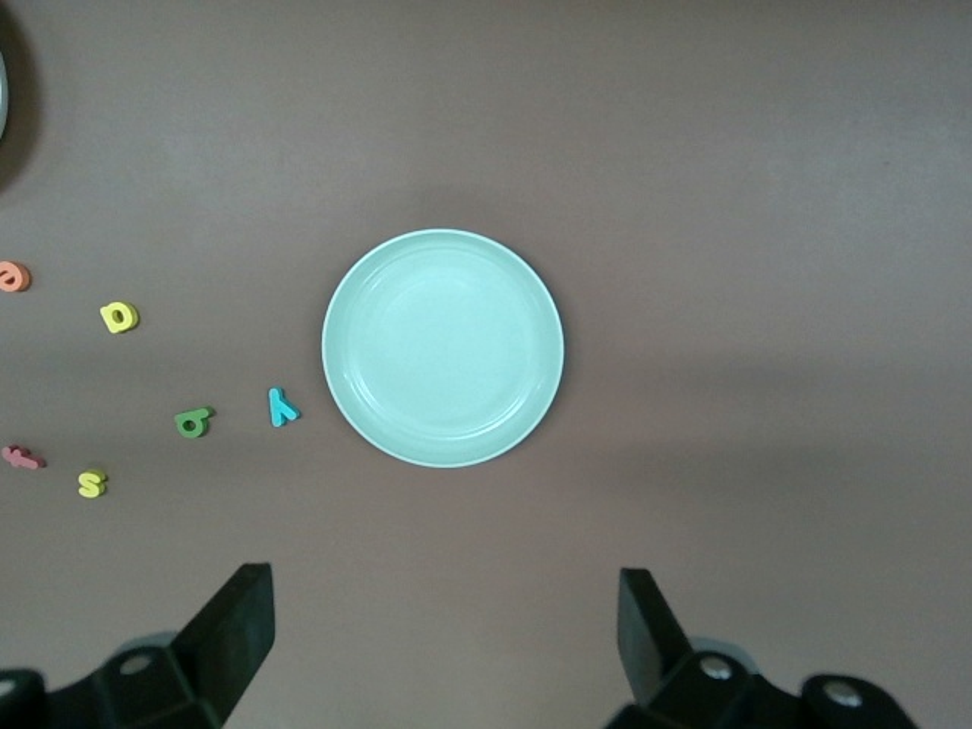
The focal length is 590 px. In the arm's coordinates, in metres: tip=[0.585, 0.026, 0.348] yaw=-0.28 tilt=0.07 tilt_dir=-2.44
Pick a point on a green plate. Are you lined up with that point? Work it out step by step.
Green plate: pixel (444, 337)
Going straight down, the gripper lands at: (488, 366)
Gap right in the image ≈ -0.038 m
Gap up in the image ≈ 0.026 m
Image right, in the arm's axes = (cos(yaw), sin(yaw)) = (cos(-0.28), sin(-0.28)) = (0.961, -0.276)
Image up, in the arm's axes = (-sin(yaw), cos(yaw)) = (0.276, 0.961)
Move = gap right × image right + gap up × image up = -0.038 × (0.961, -0.276) + 0.026 × (0.276, 0.961) = (-0.029, 0.035) m
Target = tip + move = (0.585, 0.026) + (-0.029, 0.035) = (0.556, 0.061) m
Distance to move = √((-0.029)² + 0.035²) = 0.045 m
Lined up (within 0.02 m)? 0.045 ≥ 0.02, so no
